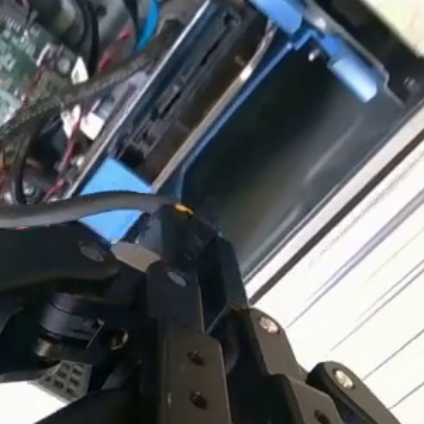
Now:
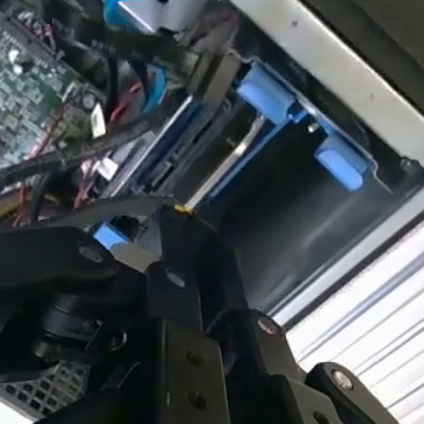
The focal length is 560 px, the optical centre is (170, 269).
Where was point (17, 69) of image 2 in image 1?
out of view
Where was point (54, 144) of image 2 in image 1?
[30, 110]
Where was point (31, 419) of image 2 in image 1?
[28, 383]
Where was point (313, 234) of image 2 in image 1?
[315, 167]
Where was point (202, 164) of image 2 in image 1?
[210, 85]
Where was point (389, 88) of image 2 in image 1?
out of view
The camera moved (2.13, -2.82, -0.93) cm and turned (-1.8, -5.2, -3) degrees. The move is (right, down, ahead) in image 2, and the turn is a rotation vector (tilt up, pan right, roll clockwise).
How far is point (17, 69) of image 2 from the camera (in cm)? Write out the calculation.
In image 1: out of view, so can't triangulate
Depth: about 30.8 cm
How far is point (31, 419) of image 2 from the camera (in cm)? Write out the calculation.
In image 1: (28, 383)
Lens distortion: small
Corrected for the turn = (28, 383) rotated by (1.8, 5.2, 3) degrees = (77, 357)
Shift in y = 357 - 419 = -62 px
Pixels from centre = 357 - 269 = 88 px
Depth = (focal length * move down - pixels from centre * move ahead) / shift = (560 * (-2.82) - 88 * (-0.93)) / (-62) = (-1579.2 - (-81.84)) / (-62) = -1497.36 / (-62) = 24.2 cm
